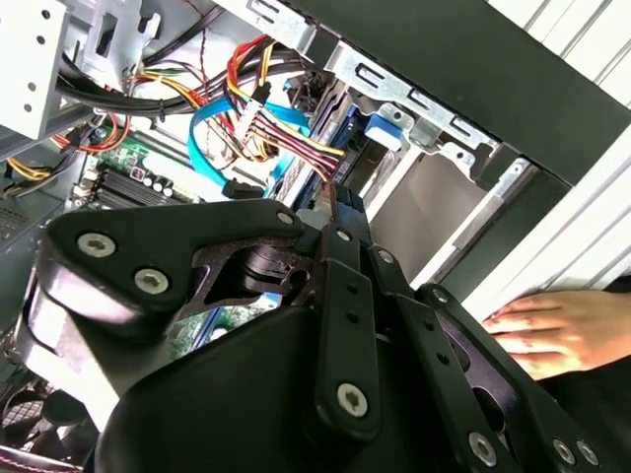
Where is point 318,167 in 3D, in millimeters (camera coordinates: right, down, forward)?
(2, -32, 187)

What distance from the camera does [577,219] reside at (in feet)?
1.238

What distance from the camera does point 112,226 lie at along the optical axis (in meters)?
0.077

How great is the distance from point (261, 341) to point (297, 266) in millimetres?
41

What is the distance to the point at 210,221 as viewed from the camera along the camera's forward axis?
3.72 inches

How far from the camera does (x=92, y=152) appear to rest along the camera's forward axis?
317 millimetres

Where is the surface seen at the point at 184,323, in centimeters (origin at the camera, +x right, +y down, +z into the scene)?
(-14.1, 9.7, 42.4)

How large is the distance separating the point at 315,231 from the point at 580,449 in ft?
0.286

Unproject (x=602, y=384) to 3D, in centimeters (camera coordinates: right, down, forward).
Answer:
(39.4, 20.5, 52.6)

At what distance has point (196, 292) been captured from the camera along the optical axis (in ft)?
0.314

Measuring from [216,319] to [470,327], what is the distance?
346 mm

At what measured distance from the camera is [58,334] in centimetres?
7.0

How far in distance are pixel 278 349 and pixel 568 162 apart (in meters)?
0.157

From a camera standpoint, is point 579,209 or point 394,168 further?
point 579,209

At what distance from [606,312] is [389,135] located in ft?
1.230

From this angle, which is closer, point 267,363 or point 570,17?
point 267,363

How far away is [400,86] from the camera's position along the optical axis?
156mm

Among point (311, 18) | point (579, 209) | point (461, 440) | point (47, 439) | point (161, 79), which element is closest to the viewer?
point (461, 440)

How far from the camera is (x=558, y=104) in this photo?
156mm

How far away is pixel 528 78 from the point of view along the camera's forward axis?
0.151 m

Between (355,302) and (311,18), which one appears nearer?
(355,302)

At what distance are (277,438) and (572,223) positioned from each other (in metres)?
0.413

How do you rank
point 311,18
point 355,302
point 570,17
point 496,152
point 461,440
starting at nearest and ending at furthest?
point 461,440 → point 355,302 → point 311,18 → point 496,152 → point 570,17
